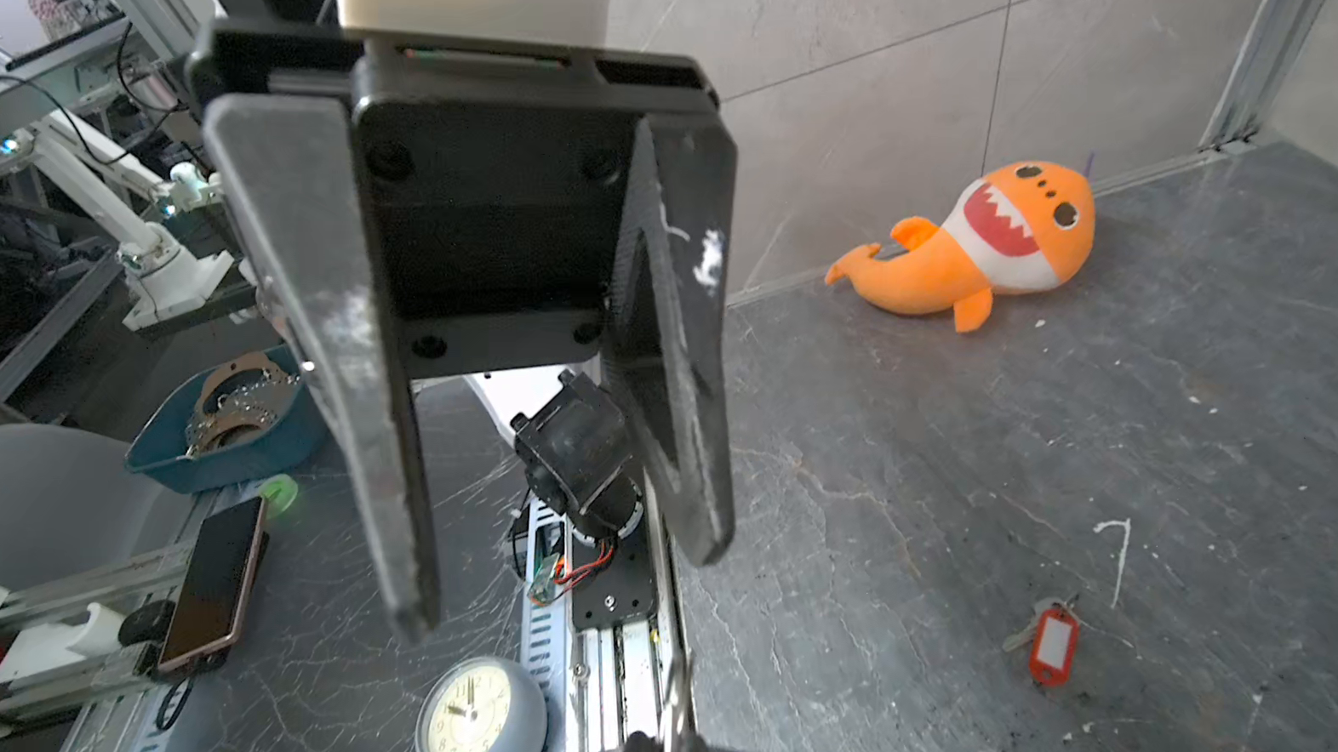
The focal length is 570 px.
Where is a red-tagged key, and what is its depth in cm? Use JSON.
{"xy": [1060, 629], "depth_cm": 37.7}
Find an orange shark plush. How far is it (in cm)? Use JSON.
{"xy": [1009, 242], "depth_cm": 51.1}
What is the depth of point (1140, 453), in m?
0.44
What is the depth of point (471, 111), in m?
0.10
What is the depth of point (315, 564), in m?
0.58
